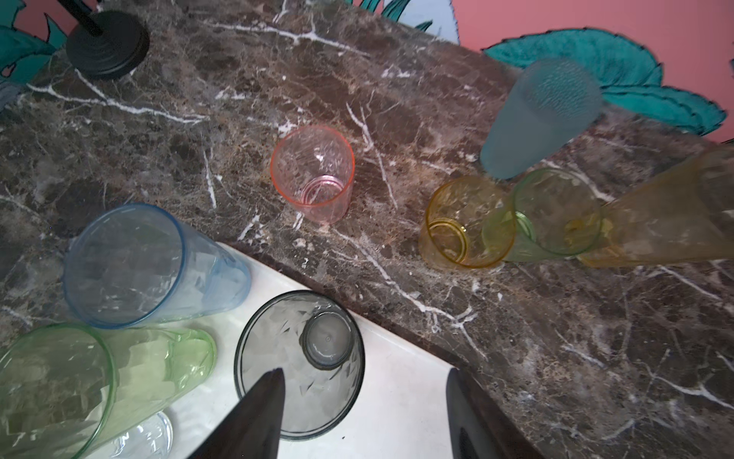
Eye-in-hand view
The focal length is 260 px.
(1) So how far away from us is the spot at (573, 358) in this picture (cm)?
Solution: 29.6cm
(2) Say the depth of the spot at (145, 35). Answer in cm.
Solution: 40.8cm
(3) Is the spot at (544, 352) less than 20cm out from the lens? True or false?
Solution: false
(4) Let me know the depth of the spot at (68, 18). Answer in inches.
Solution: 17.8in
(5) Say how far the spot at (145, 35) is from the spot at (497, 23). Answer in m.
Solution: 0.541m
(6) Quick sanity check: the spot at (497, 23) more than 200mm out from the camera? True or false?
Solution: true
